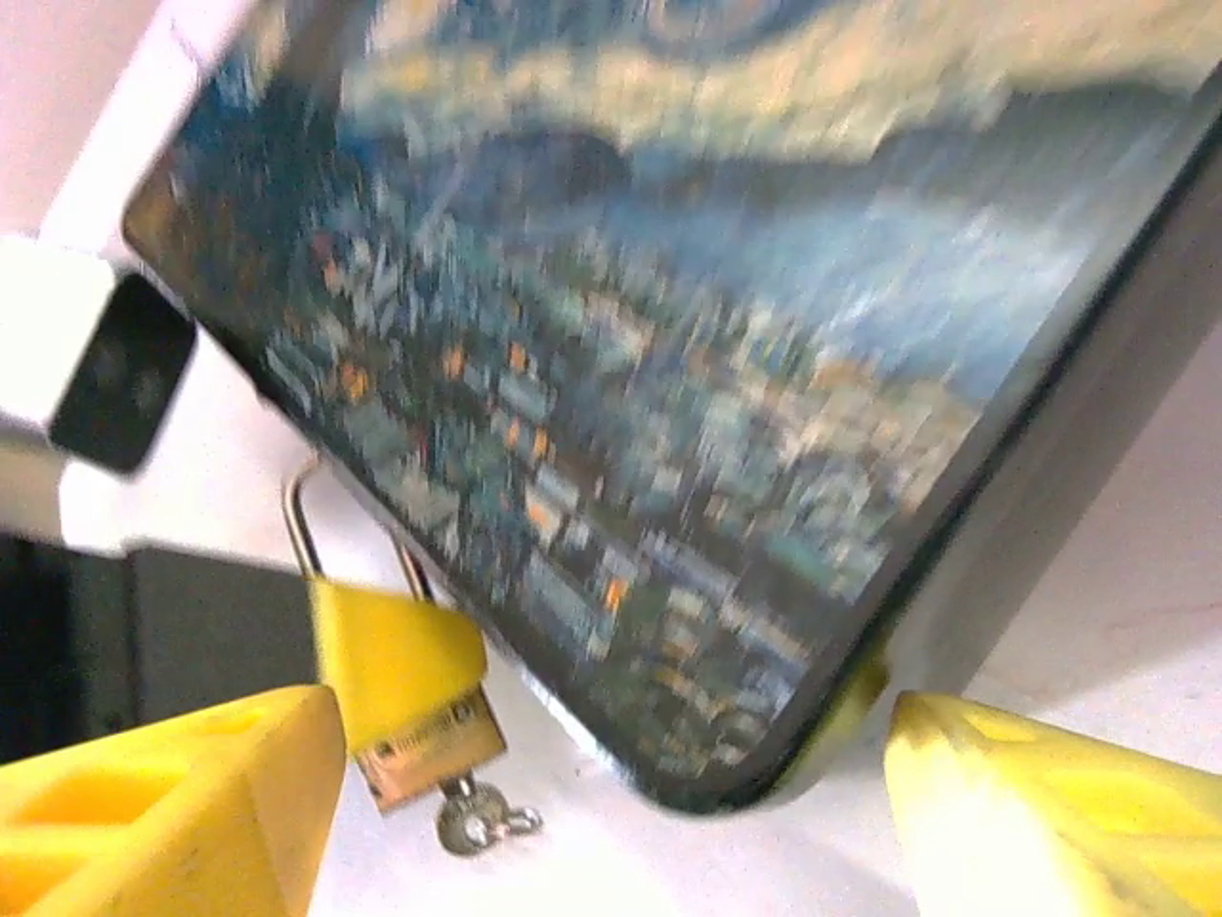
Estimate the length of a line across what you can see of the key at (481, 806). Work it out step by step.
Physical span ≈ 1.6 cm
Edges: (469, 775), (495, 843)
Apparent span = √((495 − 469)² + (843 − 775)²) = 73 px
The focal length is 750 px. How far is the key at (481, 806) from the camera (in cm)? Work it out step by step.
Depth = focal length × physical span / apparent span = 750 × 1.6 / 73 = 16.4 cm
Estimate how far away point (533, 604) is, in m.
0.108
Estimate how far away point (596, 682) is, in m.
0.103
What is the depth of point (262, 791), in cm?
7.5
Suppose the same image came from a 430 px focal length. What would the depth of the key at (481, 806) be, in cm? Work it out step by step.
Depth = focal length × physical span / apparent span = 430 × 1.6 / 73 = 9.4 cm
